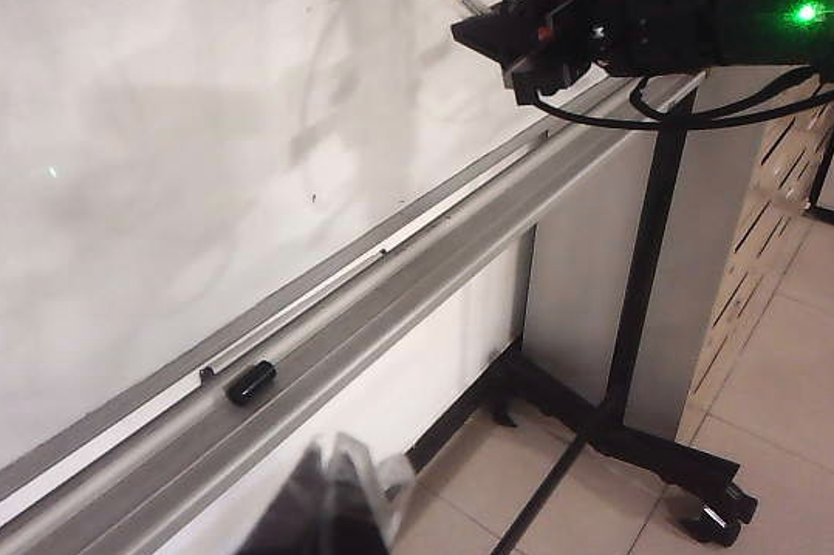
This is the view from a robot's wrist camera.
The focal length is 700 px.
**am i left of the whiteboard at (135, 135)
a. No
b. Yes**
a

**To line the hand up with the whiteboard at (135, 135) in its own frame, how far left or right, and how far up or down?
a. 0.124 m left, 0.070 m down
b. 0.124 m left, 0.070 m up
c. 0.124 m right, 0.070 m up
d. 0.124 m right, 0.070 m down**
a

